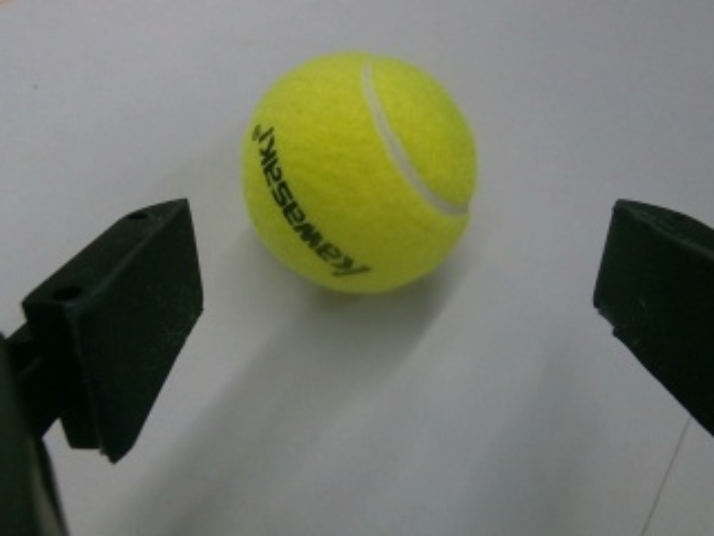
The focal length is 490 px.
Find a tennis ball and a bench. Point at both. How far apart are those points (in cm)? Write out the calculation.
Tennis ball: pixel (360, 175), depth ≈ 11.0 cm
Bench: pixel (520, 425), depth ≈ 14.5 cm
Gap across the image ≈ 8.3 cm
Depth gap = 14.5 - 11.0 = 3.5 cm
Straight-line distance = sqrt(gap across the image^2 + depth gap^2) = sqrt(8.3^2 + 3.5^2) = 9.0 cm
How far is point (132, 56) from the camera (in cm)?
19.8
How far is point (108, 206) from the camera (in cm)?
16.1
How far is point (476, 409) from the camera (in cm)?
14.5
